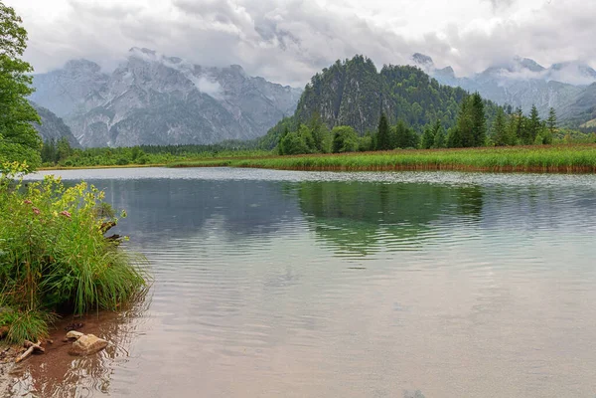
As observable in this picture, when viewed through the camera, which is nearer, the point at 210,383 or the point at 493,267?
the point at 210,383

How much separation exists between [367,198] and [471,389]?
106 ft

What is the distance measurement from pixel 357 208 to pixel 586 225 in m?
14.2

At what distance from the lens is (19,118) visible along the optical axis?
114 feet

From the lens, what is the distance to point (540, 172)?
6531 cm

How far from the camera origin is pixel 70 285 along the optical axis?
10.4 meters

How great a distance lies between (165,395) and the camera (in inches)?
285

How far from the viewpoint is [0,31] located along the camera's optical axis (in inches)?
1352

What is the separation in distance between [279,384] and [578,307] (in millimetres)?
7881

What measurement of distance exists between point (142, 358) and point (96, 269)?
3.43 m

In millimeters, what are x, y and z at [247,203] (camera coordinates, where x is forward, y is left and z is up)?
(39000, 4282, -382)

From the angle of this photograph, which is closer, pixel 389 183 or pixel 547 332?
pixel 547 332

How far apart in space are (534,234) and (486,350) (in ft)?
47.0

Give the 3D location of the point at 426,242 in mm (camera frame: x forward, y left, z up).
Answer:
(19531, -5499, -1847)

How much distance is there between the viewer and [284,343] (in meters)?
9.16

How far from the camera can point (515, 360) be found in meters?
8.21

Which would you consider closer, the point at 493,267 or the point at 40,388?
the point at 40,388

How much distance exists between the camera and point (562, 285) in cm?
1295

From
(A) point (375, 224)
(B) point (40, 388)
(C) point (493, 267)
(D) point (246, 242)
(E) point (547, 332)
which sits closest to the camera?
(B) point (40, 388)

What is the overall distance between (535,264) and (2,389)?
49.8 ft

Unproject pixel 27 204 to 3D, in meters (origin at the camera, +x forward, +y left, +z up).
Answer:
(10.79, 6.39, -0.13)

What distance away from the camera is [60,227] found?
1073 centimetres

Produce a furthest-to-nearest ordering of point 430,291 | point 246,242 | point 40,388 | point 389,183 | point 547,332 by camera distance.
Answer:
point 389,183, point 246,242, point 430,291, point 547,332, point 40,388
